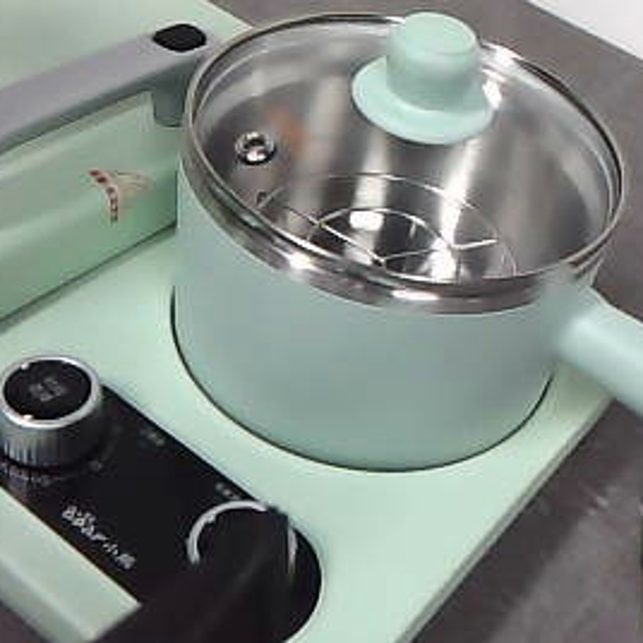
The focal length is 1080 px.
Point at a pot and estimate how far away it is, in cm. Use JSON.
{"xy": [473, 164], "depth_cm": 41.0}
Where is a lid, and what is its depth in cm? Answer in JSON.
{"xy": [392, 159], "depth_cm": 39.8}
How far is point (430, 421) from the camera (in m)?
0.369
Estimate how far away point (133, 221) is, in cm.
42.7
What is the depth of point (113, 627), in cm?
9.3
